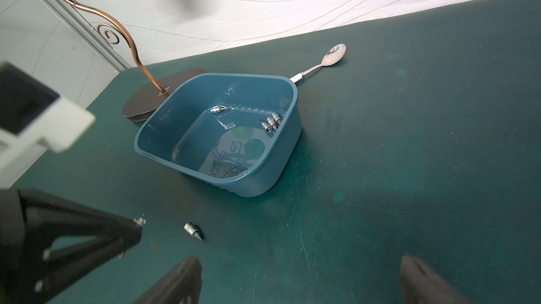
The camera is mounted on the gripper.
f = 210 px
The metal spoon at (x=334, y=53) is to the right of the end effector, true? yes
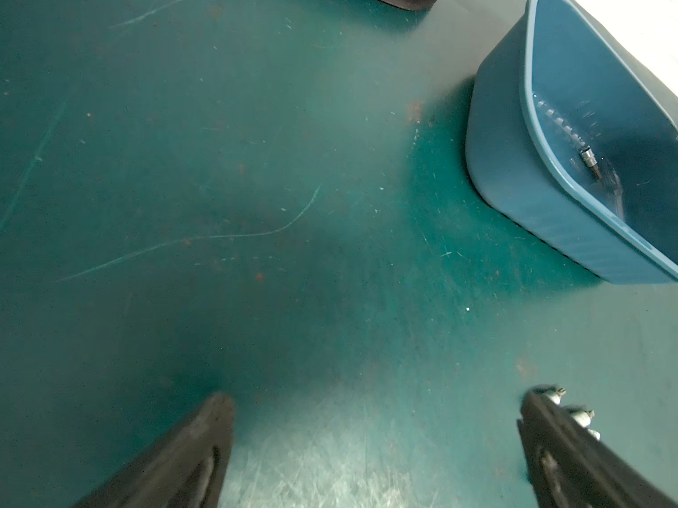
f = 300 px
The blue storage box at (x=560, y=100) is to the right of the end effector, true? yes
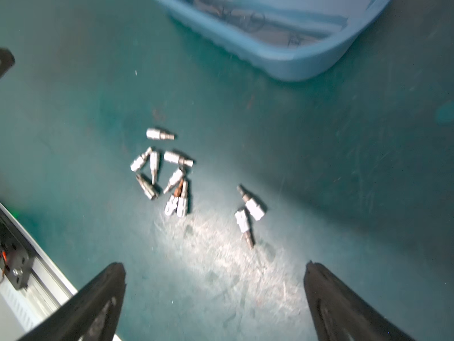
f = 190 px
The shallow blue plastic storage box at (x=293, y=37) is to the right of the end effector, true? yes
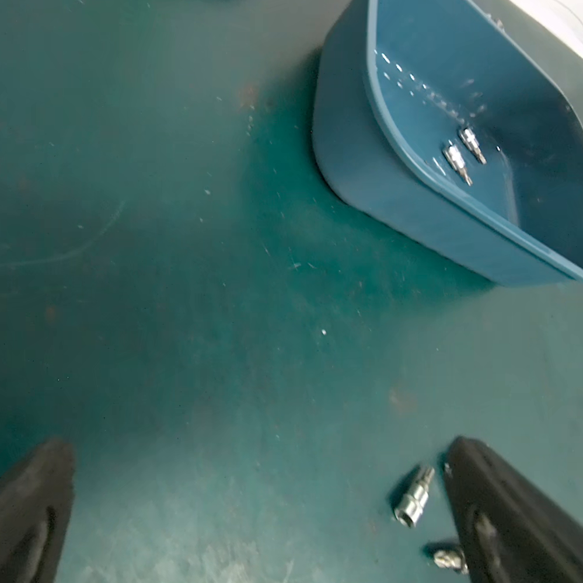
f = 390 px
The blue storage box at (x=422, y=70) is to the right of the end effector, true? yes
